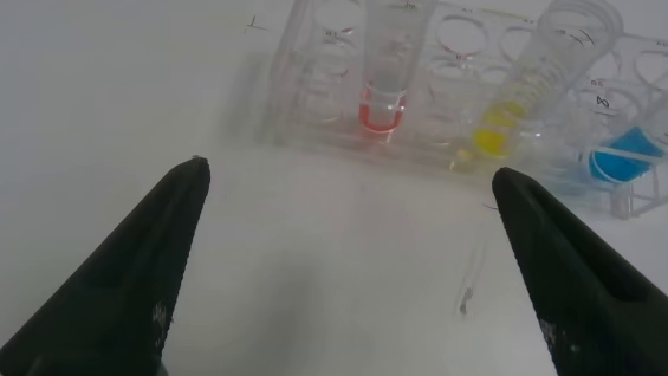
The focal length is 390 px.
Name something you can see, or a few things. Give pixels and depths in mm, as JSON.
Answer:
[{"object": "rack", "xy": [334, 88], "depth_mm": 287}]

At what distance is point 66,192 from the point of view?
0.254 meters

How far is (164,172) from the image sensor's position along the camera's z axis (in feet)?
0.858

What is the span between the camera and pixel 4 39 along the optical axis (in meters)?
0.307

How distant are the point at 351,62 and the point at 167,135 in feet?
0.482

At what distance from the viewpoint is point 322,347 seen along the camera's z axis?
219 mm

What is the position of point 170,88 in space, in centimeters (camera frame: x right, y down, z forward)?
(-12.6, -7.7, 29.1)

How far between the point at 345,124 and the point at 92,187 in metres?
0.181

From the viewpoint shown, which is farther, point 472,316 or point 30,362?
point 472,316

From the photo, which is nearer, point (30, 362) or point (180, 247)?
point (30, 362)

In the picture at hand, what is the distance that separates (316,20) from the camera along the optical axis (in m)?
0.321

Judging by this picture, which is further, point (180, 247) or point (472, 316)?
point (472, 316)

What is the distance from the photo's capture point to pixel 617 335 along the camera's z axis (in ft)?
0.234

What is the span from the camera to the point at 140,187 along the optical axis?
0.257m

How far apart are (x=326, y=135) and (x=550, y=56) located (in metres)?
0.141

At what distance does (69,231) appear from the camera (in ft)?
0.798

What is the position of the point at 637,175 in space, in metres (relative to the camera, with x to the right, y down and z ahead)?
(0.177, -0.007, 0.228)

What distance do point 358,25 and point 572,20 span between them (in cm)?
18.4
